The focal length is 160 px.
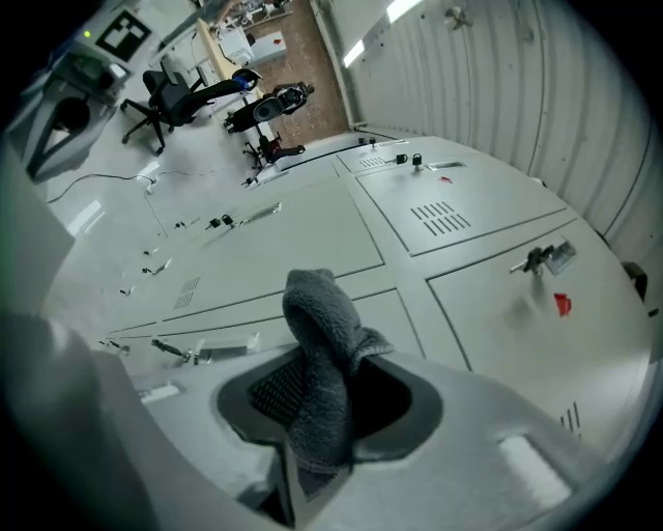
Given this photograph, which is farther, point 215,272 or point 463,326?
point 215,272

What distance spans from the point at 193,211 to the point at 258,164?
2443 mm

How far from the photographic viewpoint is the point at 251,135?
2799 millimetres

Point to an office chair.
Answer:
[171, 98]

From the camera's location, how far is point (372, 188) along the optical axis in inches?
10.82

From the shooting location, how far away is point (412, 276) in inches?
5.60

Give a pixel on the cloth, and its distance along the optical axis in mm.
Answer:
[323, 357], 84 mm

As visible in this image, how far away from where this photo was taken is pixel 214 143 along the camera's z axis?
1.637 metres

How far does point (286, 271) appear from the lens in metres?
0.194

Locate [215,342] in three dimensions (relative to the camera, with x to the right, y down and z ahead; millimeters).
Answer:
(-142, 94, 153)

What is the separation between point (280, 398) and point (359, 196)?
288mm

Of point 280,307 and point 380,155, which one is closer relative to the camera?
point 280,307

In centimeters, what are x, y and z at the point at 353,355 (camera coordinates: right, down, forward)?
(1.2, 5.0, 8.0)

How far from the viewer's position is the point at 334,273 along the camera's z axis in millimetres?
171

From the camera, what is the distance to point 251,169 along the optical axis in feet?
8.901

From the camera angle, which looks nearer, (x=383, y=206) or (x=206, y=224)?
(x=383, y=206)

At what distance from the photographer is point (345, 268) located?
0.563 feet

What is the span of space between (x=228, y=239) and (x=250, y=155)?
3715 millimetres

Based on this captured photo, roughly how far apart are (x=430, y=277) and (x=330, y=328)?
11.1cm
